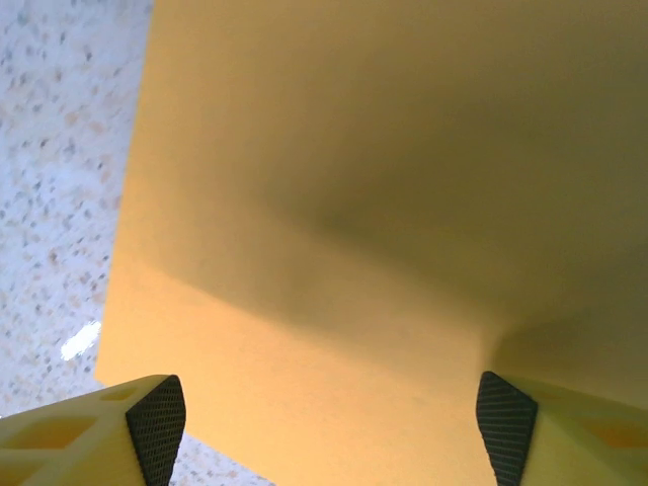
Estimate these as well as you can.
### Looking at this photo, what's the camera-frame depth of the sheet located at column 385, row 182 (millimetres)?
92

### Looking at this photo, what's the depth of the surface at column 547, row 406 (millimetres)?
71

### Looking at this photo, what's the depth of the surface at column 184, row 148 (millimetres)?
104

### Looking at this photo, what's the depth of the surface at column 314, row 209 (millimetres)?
99

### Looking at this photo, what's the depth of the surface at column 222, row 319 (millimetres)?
118

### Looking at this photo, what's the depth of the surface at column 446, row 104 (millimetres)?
83

